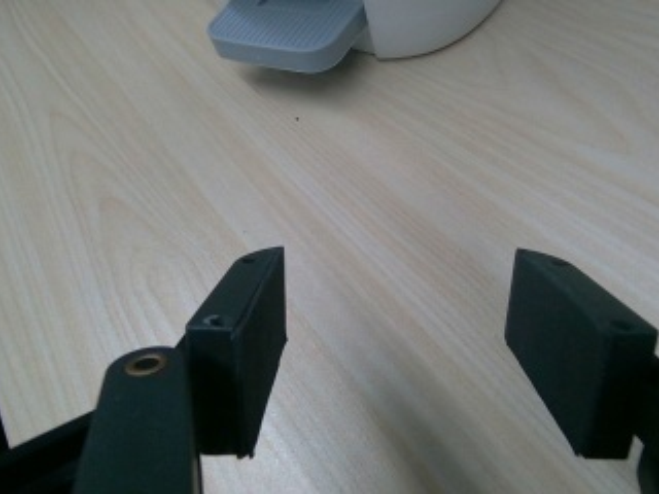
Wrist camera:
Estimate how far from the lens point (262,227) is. about 180 mm
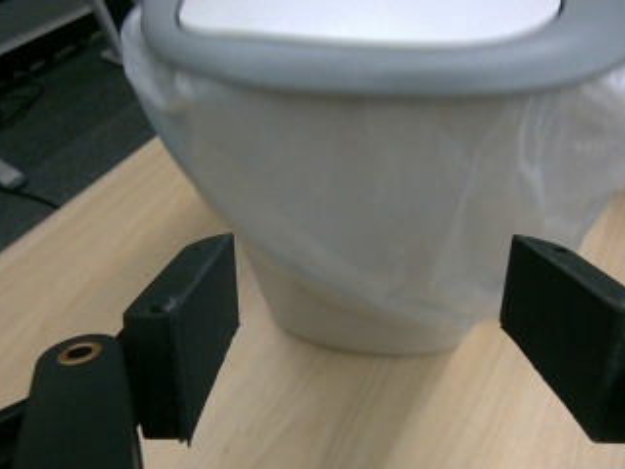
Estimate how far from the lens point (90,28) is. about 2163 mm
